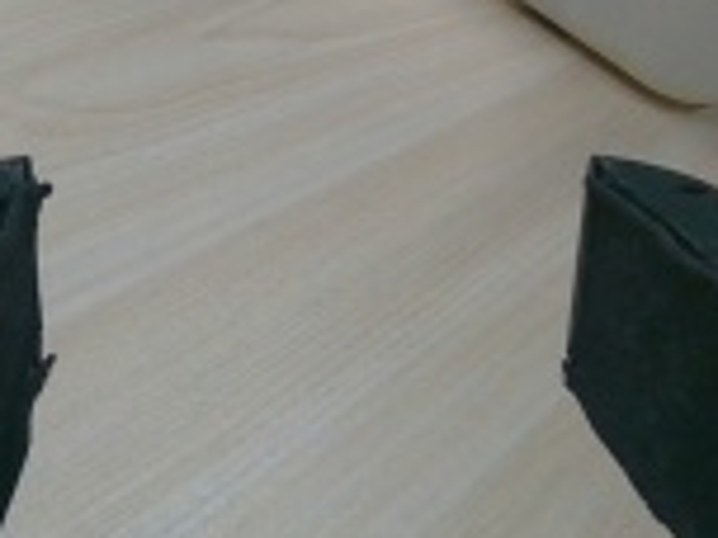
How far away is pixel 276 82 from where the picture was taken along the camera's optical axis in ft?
1.02

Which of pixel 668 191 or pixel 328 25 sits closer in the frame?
pixel 668 191

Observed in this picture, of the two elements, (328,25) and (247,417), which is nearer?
(247,417)

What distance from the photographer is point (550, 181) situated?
32.1 centimetres

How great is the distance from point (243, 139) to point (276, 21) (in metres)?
0.07

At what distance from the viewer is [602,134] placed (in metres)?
0.35

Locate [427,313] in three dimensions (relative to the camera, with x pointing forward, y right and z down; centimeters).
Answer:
(26.1, 1.6, 1.1)

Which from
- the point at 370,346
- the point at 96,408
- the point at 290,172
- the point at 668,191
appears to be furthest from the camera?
the point at 290,172

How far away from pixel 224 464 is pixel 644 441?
5.09 inches

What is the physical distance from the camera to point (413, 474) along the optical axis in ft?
0.74

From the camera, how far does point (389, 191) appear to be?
0.957 ft

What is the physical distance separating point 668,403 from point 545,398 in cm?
16.6

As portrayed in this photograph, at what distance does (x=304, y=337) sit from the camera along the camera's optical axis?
0.24m

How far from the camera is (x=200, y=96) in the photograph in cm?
29.4

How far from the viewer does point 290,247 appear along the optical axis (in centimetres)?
26.2

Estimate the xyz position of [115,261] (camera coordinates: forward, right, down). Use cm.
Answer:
(23.8, -5.8, -0.2)

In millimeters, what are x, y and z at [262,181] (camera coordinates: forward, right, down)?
(276, -27, -24)

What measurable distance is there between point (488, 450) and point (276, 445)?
0.162 ft

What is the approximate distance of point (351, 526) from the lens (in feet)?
0.69

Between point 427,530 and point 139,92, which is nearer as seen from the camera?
point 427,530

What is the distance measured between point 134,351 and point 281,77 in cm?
12.4

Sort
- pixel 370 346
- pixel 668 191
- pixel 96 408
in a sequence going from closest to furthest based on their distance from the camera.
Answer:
pixel 668 191, pixel 96 408, pixel 370 346
